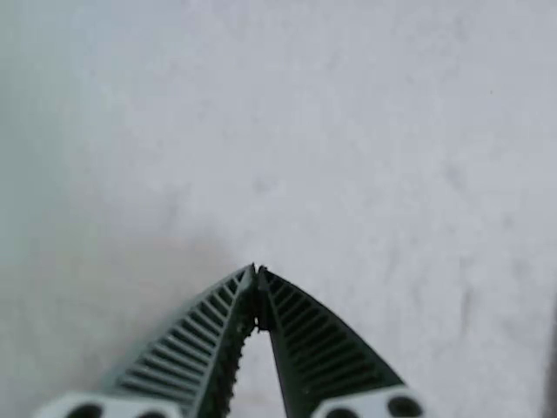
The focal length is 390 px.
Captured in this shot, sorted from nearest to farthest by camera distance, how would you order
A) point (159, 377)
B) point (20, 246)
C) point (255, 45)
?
point (159, 377)
point (20, 246)
point (255, 45)

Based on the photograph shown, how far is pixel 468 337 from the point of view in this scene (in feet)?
0.471

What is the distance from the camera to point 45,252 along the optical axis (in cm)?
13.5

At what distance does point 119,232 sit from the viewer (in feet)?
0.455

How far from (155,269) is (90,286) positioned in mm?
22

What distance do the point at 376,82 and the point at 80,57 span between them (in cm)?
11.7

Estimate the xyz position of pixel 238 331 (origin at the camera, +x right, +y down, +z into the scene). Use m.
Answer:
(-0.011, 0.032, 0.103)

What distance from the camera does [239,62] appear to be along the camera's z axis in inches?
6.20

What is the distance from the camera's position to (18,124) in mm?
143

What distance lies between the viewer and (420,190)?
15.4 centimetres

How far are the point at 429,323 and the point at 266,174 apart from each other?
8.1cm

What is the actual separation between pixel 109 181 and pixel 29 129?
35mm

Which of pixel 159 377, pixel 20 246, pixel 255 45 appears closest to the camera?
pixel 159 377

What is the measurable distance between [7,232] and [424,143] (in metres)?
0.157

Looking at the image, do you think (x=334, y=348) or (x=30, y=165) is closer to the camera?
(x=334, y=348)

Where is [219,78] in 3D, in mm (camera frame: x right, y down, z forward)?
(-23, -52, 155)

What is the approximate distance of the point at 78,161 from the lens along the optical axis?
14.2 centimetres

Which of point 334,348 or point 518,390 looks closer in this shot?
point 334,348

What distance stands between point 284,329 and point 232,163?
0.070 meters

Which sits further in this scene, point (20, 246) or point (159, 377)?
point (20, 246)

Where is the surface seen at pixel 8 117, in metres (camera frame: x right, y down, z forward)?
(-0.099, -0.034, 0.143)

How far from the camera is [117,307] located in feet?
0.438

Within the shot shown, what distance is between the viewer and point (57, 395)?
12.6 centimetres
